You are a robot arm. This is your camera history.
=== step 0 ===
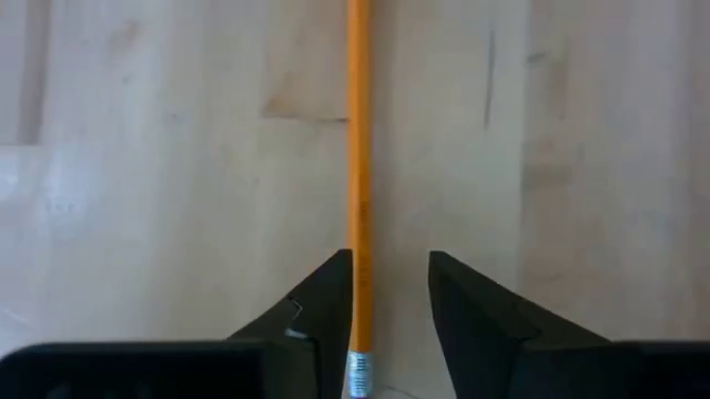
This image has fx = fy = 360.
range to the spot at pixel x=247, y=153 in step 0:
13.6 cm
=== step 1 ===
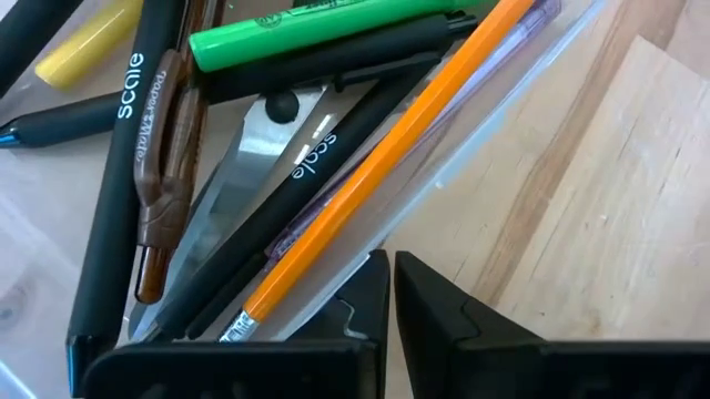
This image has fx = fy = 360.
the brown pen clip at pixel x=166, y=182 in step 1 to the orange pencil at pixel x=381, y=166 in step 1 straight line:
5.5 cm
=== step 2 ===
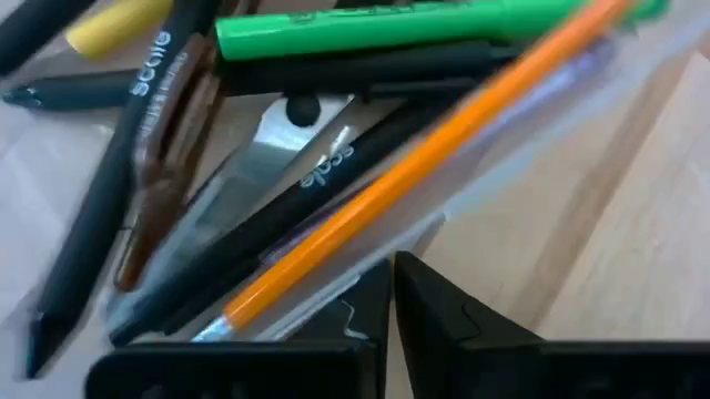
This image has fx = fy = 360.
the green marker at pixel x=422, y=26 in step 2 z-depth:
10.9 cm
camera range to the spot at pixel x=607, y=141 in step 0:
12.3 cm
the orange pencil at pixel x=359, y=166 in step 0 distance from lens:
12.9 cm
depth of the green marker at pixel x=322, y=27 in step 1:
10.0 cm
